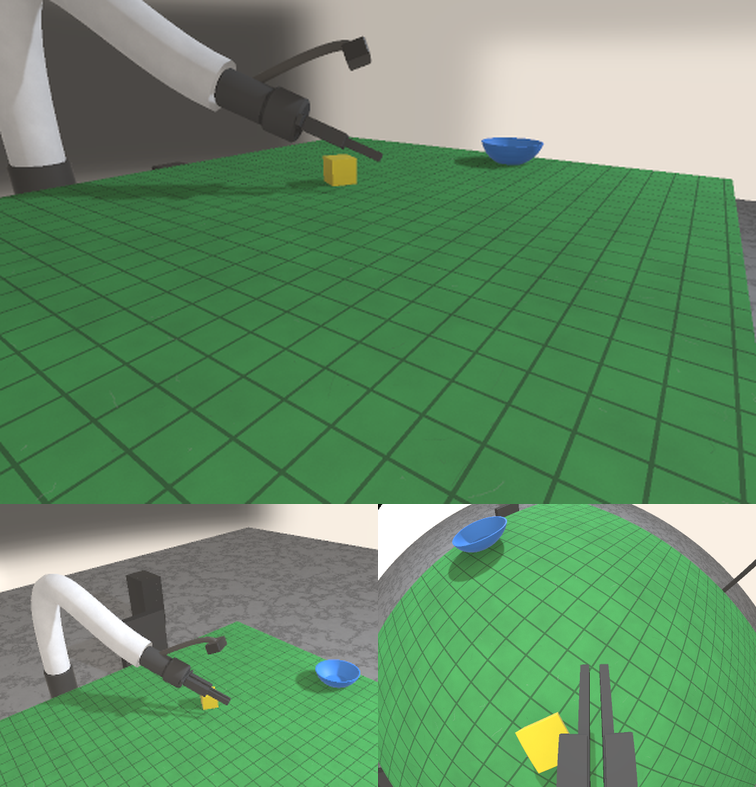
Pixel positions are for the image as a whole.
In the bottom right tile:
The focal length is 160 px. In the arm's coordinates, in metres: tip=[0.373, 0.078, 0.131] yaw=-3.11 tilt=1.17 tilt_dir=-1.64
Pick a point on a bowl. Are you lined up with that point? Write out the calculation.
Bowl: at (479, 533)
Where the gripper would land if lowered straight down: (585, 677)
Offset right in the image: about -0.235 m
Offset up in the image: about 0.286 m
Image right, in the arm's axes = (cos(yaw), sin(yaw)) = (cos(-3.11), sin(-3.11)) = (-1.000, -0.032)
Image up, in the arm's axes = (-sin(yaw), cos(yaw)) = (0.032, -1.000)
Move = offset right * image right + offset up * image up = -0.235 * (-1.000, -0.032) + 0.286 * (0.032, -1.000) = (0.244, -0.278) m
Target = tip + move = (0.373, 0.078) + (0.244, -0.278) = (0.617, -0.200) m
Distance to move = sqrt(0.244^2 + (-0.278)^2) = 0.370 m
Lined up (within 0.02 m)? 0.370 >= 0.02, so no
